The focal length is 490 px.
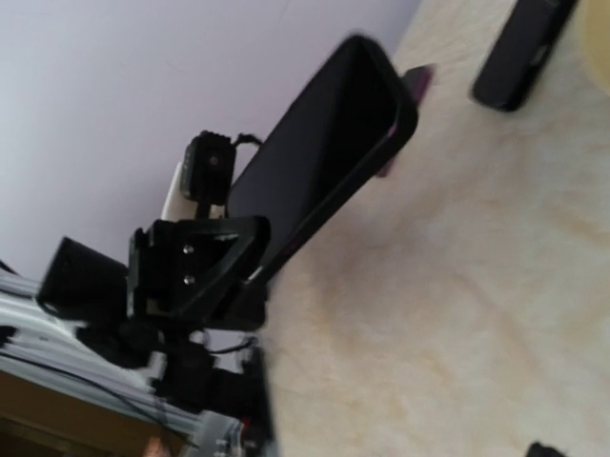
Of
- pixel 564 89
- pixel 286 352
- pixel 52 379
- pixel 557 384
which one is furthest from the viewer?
pixel 52 379

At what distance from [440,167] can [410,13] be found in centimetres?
39.7

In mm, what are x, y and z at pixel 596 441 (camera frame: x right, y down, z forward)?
(146, 105, 207)

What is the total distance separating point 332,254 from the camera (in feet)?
2.087

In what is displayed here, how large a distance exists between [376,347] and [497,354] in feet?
0.514

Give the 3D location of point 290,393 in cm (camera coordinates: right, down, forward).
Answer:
(-1.3, 20.3, 58.1)

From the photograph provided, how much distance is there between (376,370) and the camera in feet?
1.387

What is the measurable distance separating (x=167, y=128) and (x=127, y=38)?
0.501 feet

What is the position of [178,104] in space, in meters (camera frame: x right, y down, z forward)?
(-0.191, -0.196, 0.738)

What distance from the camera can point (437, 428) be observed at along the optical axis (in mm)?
320

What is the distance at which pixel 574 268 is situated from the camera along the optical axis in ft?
0.868

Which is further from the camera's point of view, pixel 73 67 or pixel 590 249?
pixel 73 67

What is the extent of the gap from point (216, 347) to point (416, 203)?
0.577 metres

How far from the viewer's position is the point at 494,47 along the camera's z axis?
41.8cm

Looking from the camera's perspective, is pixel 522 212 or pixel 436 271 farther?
pixel 436 271

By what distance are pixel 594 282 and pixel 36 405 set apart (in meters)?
1.878

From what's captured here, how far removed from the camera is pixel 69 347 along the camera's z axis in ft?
1.839

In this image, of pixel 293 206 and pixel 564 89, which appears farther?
pixel 564 89

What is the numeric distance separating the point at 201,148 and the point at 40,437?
578.1cm

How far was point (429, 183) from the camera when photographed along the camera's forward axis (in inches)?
18.41

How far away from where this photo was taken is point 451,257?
1.274 feet

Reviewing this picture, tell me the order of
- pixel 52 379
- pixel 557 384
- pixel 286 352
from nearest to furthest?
1. pixel 557 384
2. pixel 286 352
3. pixel 52 379

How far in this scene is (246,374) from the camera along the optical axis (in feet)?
2.218
